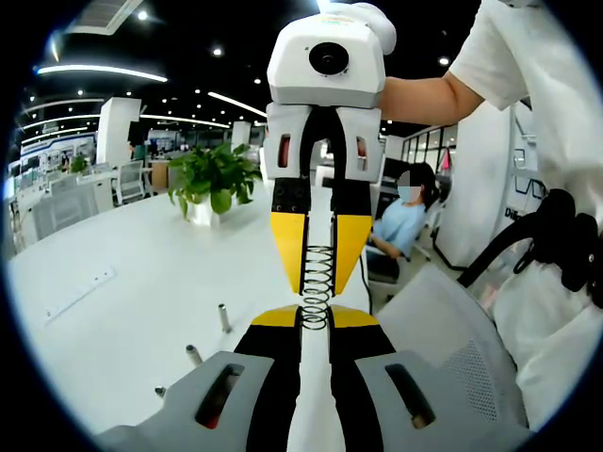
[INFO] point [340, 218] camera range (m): 0.112
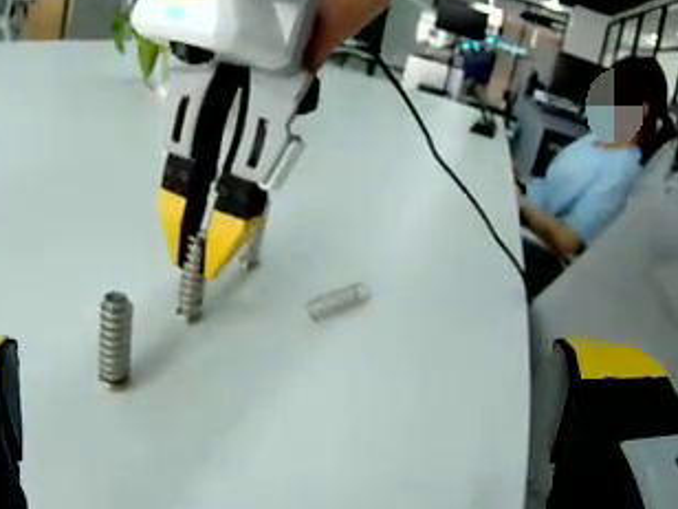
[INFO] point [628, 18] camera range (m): 4.927
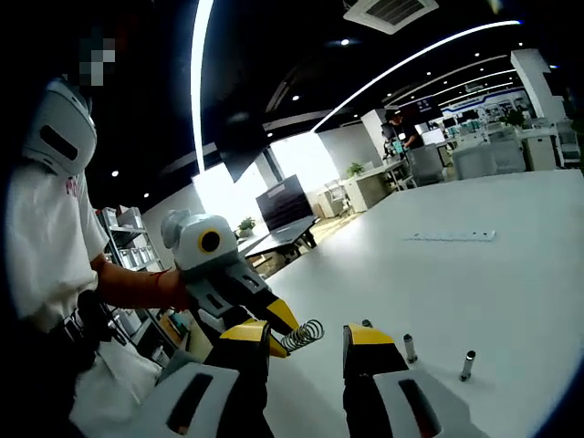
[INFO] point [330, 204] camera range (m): 4.612
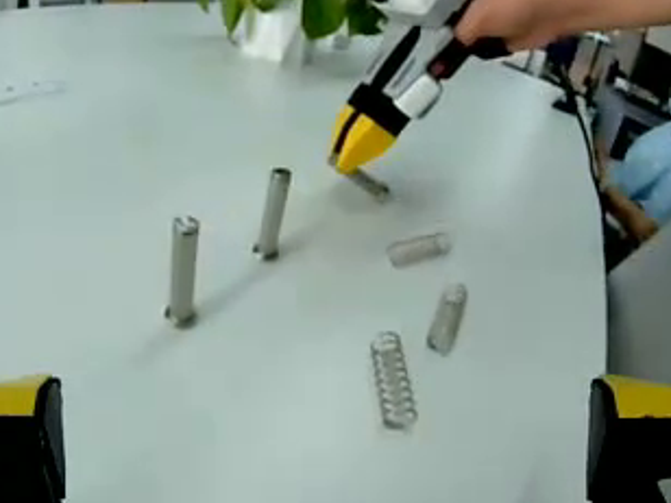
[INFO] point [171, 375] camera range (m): 0.192
